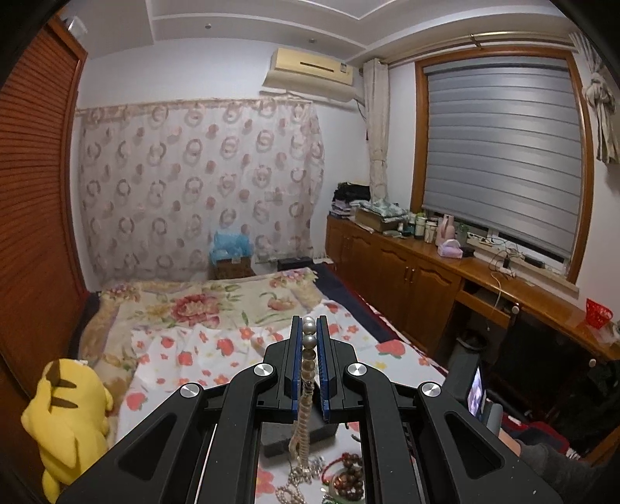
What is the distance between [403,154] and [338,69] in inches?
41.87

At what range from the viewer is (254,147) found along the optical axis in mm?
1874

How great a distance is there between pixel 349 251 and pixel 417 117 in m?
1.411

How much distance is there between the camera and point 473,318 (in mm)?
1406

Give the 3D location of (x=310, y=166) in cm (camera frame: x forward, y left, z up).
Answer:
(214.0, -1.0, 92.4)

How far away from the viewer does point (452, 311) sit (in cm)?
126.3

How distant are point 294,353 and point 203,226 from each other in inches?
82.41

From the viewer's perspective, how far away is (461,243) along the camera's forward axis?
1465mm

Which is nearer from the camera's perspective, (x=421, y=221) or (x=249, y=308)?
(x=249, y=308)

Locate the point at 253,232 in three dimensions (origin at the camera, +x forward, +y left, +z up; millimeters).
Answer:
(2155, 520, 290)

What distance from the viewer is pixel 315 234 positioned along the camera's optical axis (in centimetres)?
244.1

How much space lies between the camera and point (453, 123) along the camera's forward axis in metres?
1.430

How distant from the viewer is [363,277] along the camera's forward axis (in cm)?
203.6

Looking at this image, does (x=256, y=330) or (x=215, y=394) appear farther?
(x=256, y=330)

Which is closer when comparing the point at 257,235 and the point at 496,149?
the point at 496,149

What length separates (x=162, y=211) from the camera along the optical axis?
169.8cm

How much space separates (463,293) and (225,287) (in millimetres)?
1402
